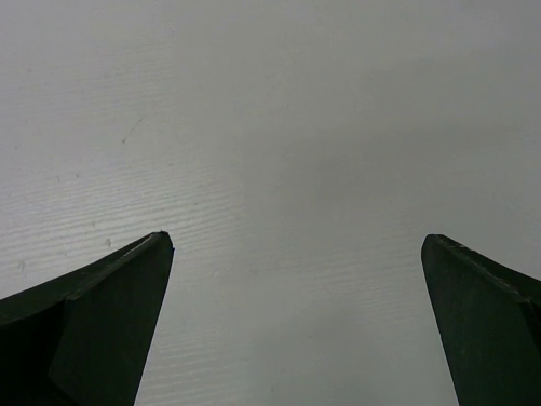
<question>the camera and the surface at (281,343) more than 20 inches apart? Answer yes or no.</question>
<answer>No.</answer>
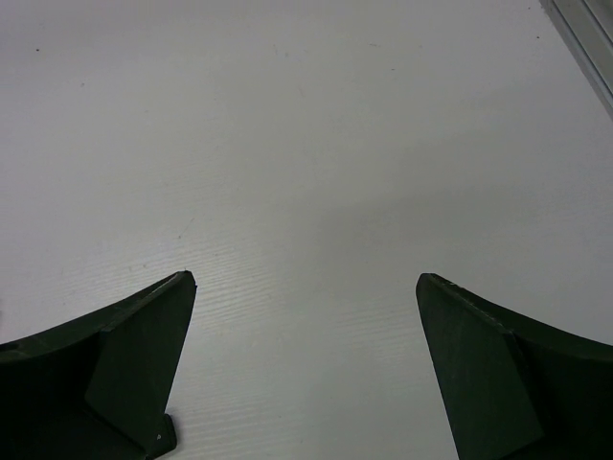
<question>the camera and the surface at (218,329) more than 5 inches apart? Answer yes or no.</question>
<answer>Yes.</answer>
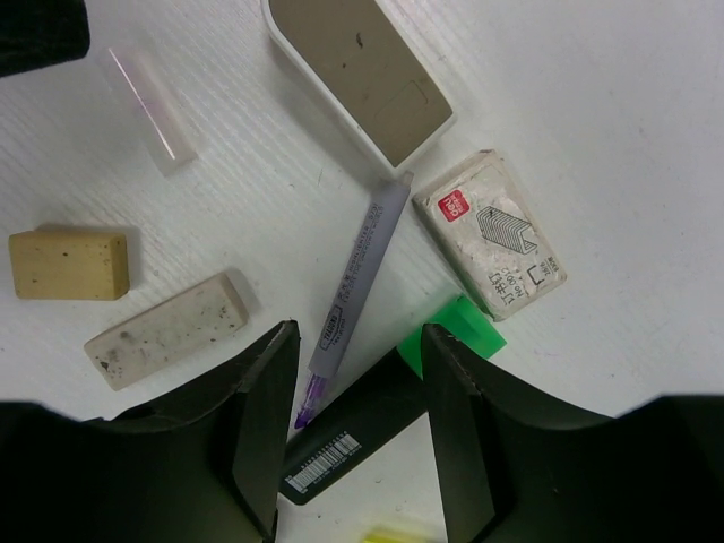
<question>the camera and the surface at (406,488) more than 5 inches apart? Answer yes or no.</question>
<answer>Yes.</answer>
